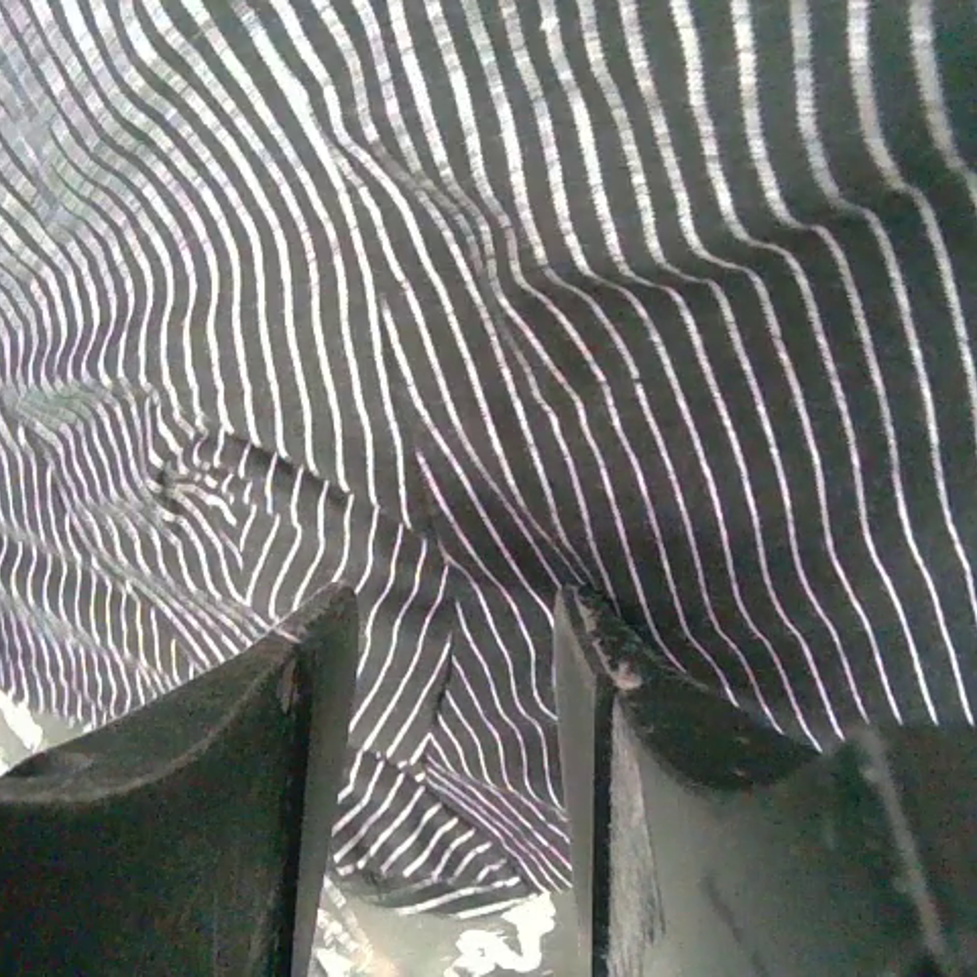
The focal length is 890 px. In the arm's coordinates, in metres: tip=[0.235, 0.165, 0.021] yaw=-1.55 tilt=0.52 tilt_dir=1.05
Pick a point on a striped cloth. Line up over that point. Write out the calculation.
Striped cloth: at (792, 316)
Going straight down, the gripper lands at: (480, 564)
Offset right in the image: about 0.043 m
Offset up in the image: about 0.055 m
Image right, in the arm's axes = (cos(yaw), sin(yaw)) = (cos(-1.55), sin(-1.55)) = (0.021, -1.000)
Image up, in the arm's axes = (-sin(yaw), cos(yaw)) = (1.000, 0.021)
Move = offset right * image right + offset up * image up = 0.043 * (0.021, -1.000) + 0.055 * (1.000, 0.021) = (0.056, -0.042) m
Target = tip + move = (0.235, 0.165) + (0.056, -0.042) = (0.291, 0.123) m
Length of the move = sqrt(0.056^2 + (-0.042)^2) = 0.070 m
Lined up already (within 0.02 m)? 0.070 >= 0.02, so no
